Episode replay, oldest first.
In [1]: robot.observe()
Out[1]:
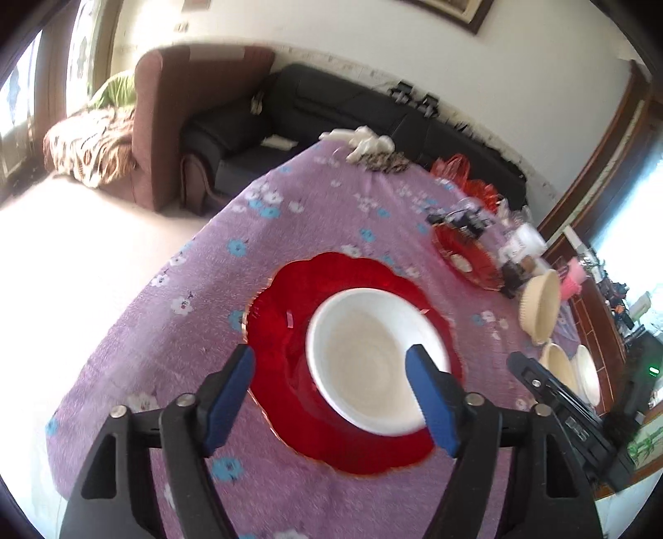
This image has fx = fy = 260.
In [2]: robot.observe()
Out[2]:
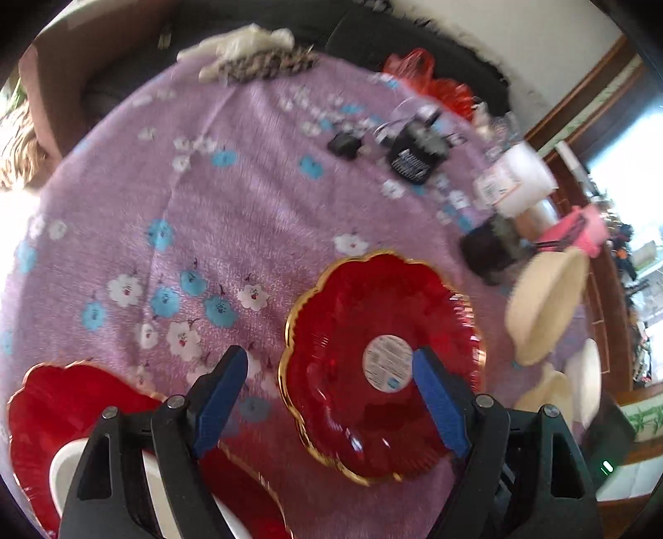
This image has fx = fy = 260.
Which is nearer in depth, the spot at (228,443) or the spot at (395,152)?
the spot at (228,443)
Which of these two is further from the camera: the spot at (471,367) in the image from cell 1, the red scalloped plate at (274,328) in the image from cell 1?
the spot at (471,367) in the image from cell 1
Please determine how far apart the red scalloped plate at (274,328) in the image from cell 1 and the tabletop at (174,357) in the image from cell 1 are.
89mm
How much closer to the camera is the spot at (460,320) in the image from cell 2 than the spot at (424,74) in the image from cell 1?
953mm
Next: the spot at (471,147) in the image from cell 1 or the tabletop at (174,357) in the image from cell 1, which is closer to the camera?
the tabletop at (174,357) in the image from cell 1
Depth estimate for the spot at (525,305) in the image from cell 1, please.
356mm
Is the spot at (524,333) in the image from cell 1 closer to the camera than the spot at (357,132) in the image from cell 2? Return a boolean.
false
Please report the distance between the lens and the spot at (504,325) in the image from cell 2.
239mm
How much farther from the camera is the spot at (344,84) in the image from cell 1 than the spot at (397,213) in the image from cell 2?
952mm
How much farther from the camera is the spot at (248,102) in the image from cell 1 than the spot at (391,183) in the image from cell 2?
967mm
